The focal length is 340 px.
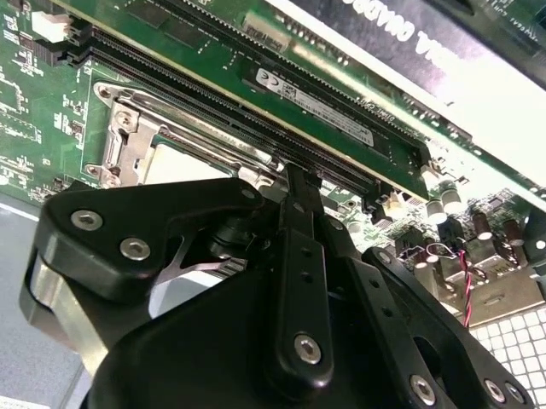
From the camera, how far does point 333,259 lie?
0.105 metres

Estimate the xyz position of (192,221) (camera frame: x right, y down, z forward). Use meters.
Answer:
(-0.022, 0.005, 0.093)

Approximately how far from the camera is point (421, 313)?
0.325 ft

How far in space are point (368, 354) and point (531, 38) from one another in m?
0.105

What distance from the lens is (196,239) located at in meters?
0.106

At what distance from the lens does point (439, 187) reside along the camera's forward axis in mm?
157

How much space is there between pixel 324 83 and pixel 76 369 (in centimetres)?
19.7

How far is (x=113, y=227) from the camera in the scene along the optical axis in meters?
0.074

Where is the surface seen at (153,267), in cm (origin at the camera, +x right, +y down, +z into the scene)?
(-2.5, 1.3, 7.0)

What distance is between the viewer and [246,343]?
6.6 centimetres

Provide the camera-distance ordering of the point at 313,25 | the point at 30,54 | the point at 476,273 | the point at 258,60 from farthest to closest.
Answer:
the point at 476,273, the point at 30,54, the point at 258,60, the point at 313,25

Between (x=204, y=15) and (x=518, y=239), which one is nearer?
(x=204, y=15)

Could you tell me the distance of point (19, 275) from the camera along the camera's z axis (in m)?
0.197

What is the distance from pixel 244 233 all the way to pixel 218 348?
0.051 meters

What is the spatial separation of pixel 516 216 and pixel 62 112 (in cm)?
22.3

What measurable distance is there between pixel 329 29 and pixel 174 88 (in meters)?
0.100

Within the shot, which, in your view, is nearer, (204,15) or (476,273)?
(204,15)

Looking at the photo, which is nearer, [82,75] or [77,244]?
[77,244]

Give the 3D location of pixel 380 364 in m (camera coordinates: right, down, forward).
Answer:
(0.022, 0.033, 0.069)

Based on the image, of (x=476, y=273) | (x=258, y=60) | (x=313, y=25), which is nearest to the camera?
(x=313, y=25)

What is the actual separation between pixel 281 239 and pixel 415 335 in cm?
4.7

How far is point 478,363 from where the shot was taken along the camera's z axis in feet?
0.267

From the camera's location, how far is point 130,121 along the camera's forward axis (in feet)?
0.481
